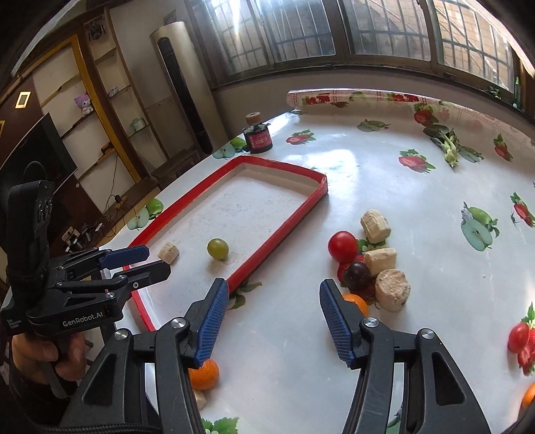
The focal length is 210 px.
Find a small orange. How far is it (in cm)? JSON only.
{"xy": [203, 379], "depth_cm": 13.5}
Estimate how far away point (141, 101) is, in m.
1.346
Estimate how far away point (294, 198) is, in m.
0.299
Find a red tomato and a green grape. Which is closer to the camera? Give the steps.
Red tomato: at (342, 246), depth ≈ 19.9 cm
Green grape: at (218, 249), depth ≈ 24.2 cm
Depths: 19.9 < 24.2
Answer: red tomato
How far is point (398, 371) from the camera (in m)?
0.120
